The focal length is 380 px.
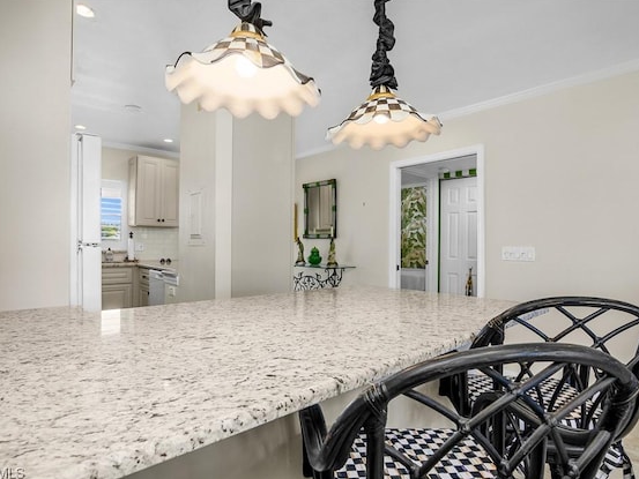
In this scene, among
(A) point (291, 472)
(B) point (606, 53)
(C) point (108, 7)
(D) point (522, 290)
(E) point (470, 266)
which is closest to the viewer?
(A) point (291, 472)

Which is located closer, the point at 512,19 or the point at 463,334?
the point at 463,334

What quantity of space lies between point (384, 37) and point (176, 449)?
1647 millimetres

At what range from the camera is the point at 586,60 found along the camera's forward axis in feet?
8.76

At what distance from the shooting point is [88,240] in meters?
2.70

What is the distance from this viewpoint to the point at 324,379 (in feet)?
2.27

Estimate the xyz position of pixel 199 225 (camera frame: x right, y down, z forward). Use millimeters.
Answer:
(-894, -102, 2812)

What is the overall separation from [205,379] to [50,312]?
934 mm

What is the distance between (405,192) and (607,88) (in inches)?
131

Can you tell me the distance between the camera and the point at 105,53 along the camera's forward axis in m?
2.62

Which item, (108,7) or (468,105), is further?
(468,105)

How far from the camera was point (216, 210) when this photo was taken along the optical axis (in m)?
2.63

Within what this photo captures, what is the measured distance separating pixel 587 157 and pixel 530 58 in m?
0.88

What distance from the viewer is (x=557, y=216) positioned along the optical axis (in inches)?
119

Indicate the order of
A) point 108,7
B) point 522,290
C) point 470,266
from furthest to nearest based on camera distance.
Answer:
point 470,266 → point 522,290 → point 108,7

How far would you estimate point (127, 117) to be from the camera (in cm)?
398

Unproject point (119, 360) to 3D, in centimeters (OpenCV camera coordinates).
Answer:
(-41, 25, 77)

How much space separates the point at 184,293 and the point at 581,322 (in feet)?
8.45

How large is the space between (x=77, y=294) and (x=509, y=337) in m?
3.44

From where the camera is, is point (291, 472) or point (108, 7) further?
point (108, 7)

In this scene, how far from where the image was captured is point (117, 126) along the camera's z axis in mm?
4284

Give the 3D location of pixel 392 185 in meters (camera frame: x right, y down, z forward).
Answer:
(0.80, -0.60, 4.20)

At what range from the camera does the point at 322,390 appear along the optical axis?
0.66 m
